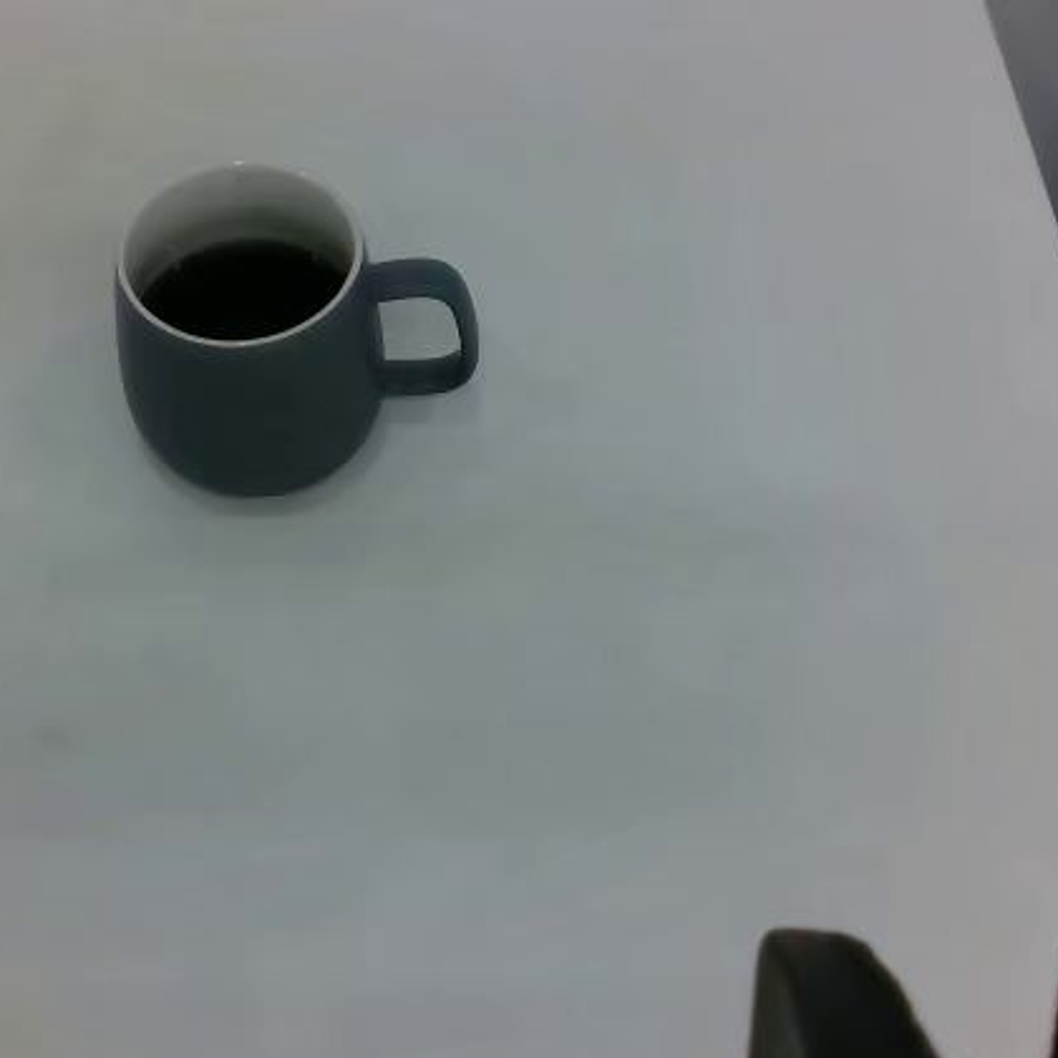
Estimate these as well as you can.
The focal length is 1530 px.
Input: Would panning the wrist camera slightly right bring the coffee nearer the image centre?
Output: no
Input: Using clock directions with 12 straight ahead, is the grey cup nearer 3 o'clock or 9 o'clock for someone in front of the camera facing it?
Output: 3 o'clock
